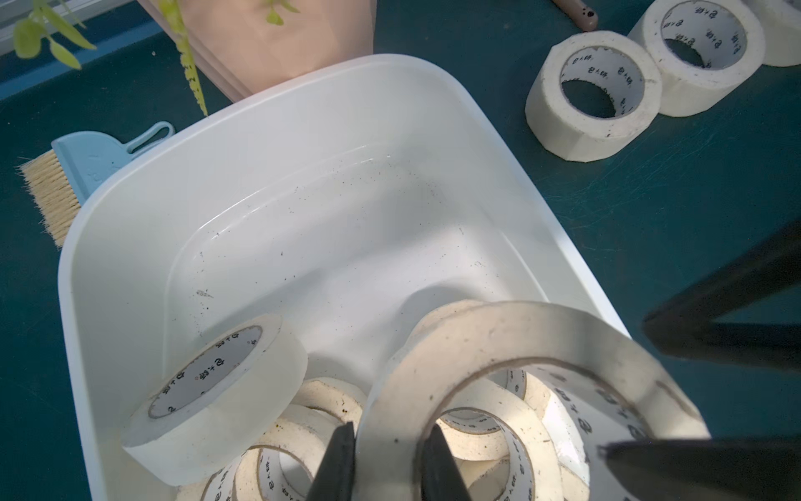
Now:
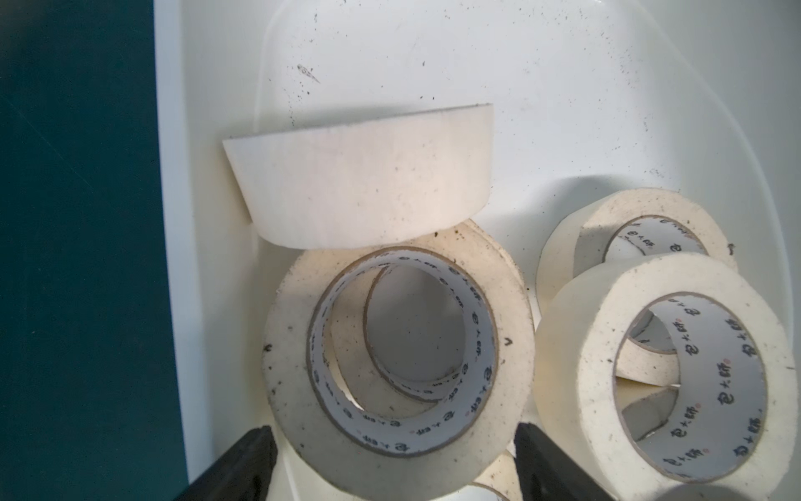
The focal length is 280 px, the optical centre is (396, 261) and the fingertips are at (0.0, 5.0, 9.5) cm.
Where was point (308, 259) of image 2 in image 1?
[184, 490]
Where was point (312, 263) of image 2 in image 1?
[186, 492]
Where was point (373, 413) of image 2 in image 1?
out of view
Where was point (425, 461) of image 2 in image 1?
out of view
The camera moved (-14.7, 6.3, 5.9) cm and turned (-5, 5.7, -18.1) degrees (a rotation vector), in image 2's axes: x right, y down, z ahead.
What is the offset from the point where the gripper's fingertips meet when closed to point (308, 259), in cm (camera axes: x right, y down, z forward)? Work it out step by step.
Match in image 1: (184, 490)
Lens distortion: small
With the camera's turn undone = (184, 490) rotated by (5, -5.7, 18.1) degrees = (89, 389)
Disparity in x = 89 − 308 = -219 px
Pixels from centre = 89 − 396 = -307 px
Depth = (focal length × move right − pixels from centre × move ahead) ÷ disparity = (280 × (-14.7) − (-307) × 5.9) ÷ (-219) = (-4116 − (-1811.3)) ÷ (-219) = -2304.7 ÷ (-219) = 10.5 cm
Right of the camera = (x − centre x) × depth ÷ focal length = (308 − 396) × 10.5 ÷ 280 = -3.3 cm
Down from the camera = (y − centre y) × depth ÷ focal length = (259 − 261) × 10.5 ÷ 280 = -0.1 cm
Offset = (right, down, depth) − fingertips = (-3.3, -0.1, 10.5) − (0.0, 5.0, 9.5) = (-3.3, -5.1, 1.0) cm
If I closed now, would that point be between the fingertips? no
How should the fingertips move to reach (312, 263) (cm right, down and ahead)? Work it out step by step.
Match in image 1: (186, 492)
Lens distortion: small
With the camera's turn undone = (186, 492) rotated by (5, -5.7, 18.1) degrees = (91, 392)
Disparity in x = 91 − 312 = -221 px
Pixels from centre = 91 − 396 = -305 px
Depth = (focal length × move right − pixels from centre × move ahead) ÷ disparity = (280 × (-14.7) − (-305) × 5.9) ÷ (-221) = (-4116 − (-1799.5)) ÷ (-221) = -2316.5 ÷ (-221) = 10.5 cm
Right of the camera = (x − centre x) × depth ÷ focal length = (312 − 396) × 10.5 ÷ 280 = -3.1 cm
Down from the camera = (y − centre y) × depth ÷ focal length = (263 − 261) × 10.5 ÷ 280 = 0.1 cm
Offset = (right, down, depth) − fingertips = (-3.1, 0.1, 10.5) − (0.0, 5.0, 9.5) = (-3.1, -4.9, 1.0) cm
If I closed now, would that point be between the fingertips? no
